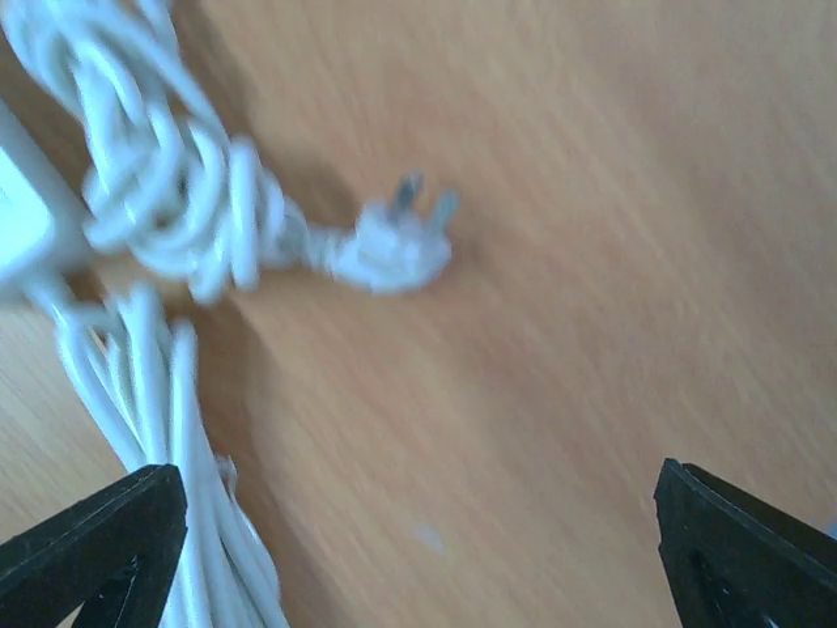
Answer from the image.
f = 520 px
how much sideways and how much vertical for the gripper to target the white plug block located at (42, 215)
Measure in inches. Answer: left: 4.8 in, up: 1.1 in
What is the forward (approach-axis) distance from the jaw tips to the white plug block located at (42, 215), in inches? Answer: 3.5 in
